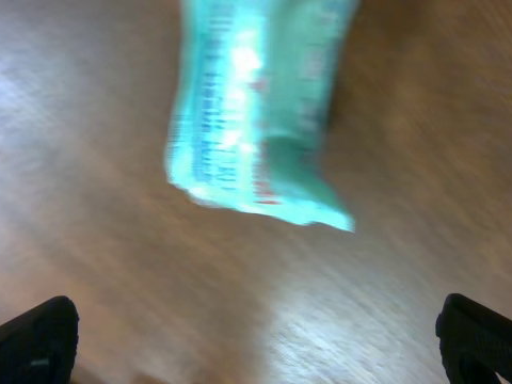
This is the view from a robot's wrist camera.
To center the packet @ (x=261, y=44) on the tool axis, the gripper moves 2 millimetres left and 67 millimetres up.
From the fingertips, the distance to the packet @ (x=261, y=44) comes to 77 millimetres.
